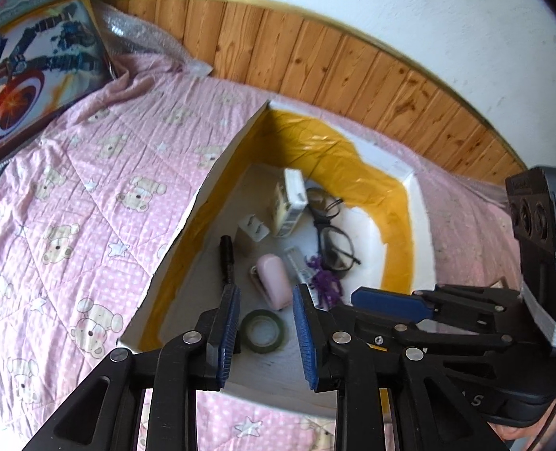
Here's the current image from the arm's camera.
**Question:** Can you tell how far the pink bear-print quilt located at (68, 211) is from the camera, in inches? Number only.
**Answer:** 9.4

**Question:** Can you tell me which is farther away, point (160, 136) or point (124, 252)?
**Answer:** point (160, 136)

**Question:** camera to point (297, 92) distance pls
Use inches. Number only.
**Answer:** 21.8

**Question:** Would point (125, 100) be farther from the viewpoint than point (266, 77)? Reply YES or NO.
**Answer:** NO

